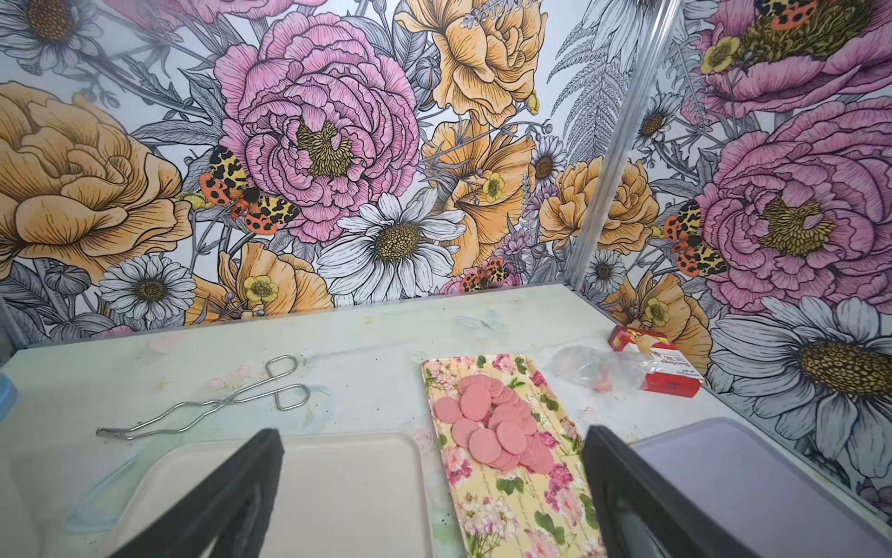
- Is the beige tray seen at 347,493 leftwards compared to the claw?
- yes
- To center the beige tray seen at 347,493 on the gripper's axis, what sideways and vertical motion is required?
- The in-plane displacement from the gripper axis to the beige tray seen at 347,493 amounts to 0.103 m to the left and 0.292 m down.
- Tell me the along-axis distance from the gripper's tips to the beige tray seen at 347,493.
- In the gripper's forward direction, the gap from the tips to the beige tray seen at 347,493 measures 0.151 m.
